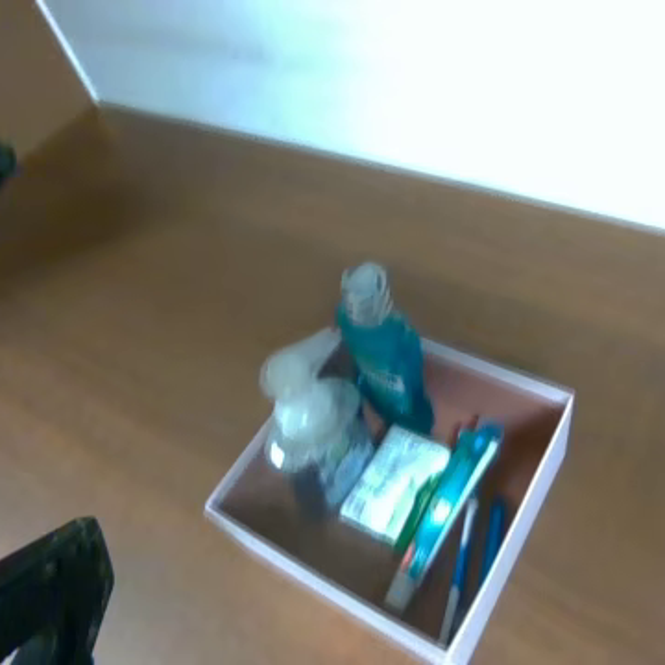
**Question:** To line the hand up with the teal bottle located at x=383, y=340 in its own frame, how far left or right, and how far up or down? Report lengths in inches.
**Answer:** left: 0.4, then down: 4.4

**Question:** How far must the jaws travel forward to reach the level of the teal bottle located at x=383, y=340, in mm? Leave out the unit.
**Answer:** 313

